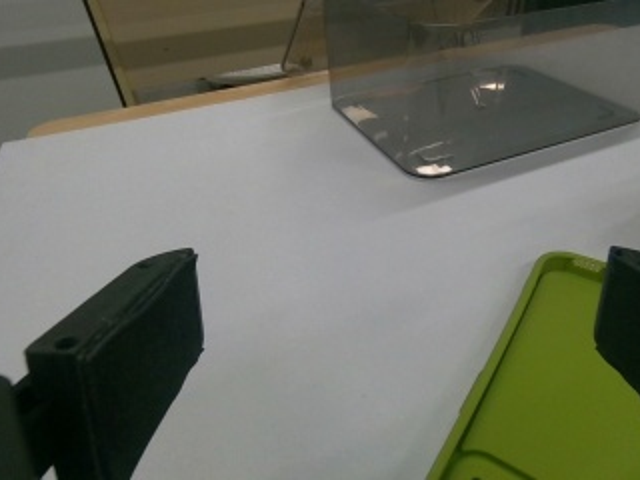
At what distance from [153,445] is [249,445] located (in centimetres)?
3.6

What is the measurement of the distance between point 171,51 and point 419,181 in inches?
49.94

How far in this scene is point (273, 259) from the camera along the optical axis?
242 mm

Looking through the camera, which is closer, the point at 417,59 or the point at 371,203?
the point at 417,59

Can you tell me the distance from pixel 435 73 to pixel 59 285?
237 millimetres

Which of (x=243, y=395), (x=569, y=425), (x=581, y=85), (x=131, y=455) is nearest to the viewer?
(x=131, y=455)

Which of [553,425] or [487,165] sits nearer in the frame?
[553,425]

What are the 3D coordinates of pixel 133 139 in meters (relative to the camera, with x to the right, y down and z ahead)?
(-0.155, -0.084, 0.373)

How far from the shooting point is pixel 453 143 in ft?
0.91

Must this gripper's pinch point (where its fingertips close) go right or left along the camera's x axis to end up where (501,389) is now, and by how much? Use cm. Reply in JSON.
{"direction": "right", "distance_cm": 5.4}

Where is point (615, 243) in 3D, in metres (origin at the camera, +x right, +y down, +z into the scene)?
(0.164, 0.002, 0.228)

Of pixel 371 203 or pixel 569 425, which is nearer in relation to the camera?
pixel 569 425

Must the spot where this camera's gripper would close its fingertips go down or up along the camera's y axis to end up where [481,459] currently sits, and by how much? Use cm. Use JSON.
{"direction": "down", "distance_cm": 6.9}

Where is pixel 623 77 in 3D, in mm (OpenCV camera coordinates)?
(220, -118, 298)

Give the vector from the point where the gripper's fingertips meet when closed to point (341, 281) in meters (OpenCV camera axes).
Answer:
(-0.007, 0.014, 0.111)

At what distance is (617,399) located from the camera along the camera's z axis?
15.9 centimetres

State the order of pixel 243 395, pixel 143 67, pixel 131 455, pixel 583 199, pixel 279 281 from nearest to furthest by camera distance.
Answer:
pixel 131 455
pixel 243 395
pixel 279 281
pixel 583 199
pixel 143 67

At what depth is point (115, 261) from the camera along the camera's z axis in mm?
251

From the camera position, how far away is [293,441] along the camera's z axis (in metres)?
0.16

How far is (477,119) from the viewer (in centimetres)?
27.1

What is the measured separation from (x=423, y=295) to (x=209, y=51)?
1367 mm

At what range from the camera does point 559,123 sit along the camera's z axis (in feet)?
0.99

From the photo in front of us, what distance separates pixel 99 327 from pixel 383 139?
0.27 m

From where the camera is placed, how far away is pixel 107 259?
0.25 metres

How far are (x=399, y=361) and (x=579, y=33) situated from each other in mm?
234

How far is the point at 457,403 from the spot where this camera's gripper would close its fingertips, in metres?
0.09

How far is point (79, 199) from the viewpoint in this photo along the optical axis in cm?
30.5
